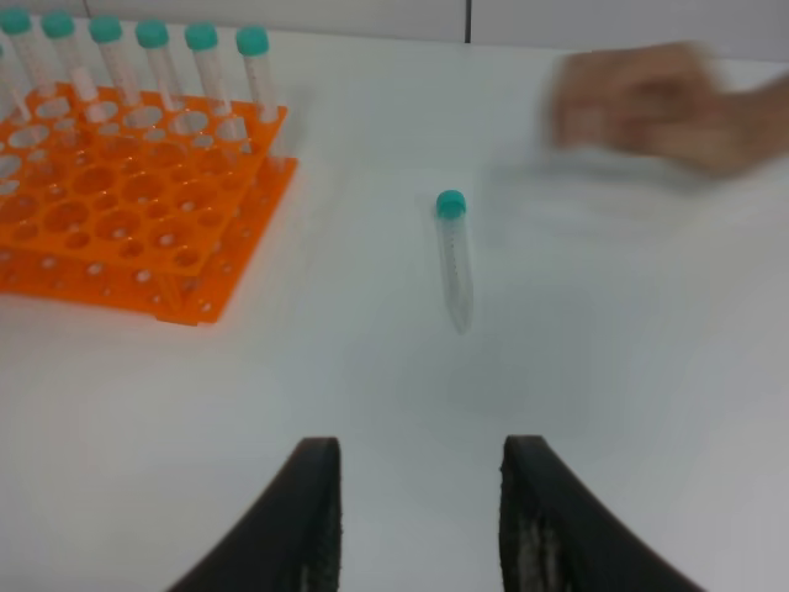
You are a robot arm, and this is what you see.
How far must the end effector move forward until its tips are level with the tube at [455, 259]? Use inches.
14.7 inches.
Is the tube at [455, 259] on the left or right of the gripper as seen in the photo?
Right.
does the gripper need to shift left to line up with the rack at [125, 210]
Yep.
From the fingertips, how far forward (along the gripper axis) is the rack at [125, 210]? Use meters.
0.366 meters.
